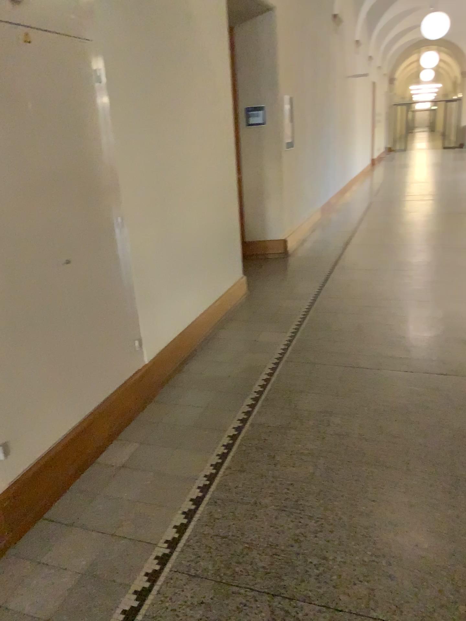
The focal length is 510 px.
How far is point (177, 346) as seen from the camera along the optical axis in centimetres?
338

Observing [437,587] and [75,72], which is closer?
[437,587]

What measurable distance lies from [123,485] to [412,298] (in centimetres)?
310

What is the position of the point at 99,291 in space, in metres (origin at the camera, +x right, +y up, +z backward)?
(-0.66, 0.06, -2.56)

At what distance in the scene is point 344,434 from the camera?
2613mm

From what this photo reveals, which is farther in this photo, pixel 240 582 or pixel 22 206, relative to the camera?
pixel 22 206

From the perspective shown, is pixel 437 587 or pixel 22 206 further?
pixel 22 206

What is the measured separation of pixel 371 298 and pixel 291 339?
1123mm

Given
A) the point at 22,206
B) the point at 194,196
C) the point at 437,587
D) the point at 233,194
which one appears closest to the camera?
the point at 437,587

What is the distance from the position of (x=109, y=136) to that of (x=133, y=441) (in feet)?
5.09

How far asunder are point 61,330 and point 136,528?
0.90 m

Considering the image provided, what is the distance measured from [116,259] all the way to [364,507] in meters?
1.67

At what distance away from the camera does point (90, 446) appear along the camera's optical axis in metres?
2.50

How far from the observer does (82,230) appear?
2.40 meters

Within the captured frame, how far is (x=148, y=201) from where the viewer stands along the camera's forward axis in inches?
117

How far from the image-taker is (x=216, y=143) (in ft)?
12.9

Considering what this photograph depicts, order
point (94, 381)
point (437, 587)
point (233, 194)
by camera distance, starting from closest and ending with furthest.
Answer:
point (437, 587) < point (94, 381) < point (233, 194)

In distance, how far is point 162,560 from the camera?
1.90 metres

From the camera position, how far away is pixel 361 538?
6.36 feet

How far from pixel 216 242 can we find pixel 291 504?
7.55 feet

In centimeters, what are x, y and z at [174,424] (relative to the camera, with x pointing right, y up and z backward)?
(-31, -66, -279)

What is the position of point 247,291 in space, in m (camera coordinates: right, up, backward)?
(0.15, 0.12, -4.93)

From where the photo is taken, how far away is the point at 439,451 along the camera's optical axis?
95.4 inches
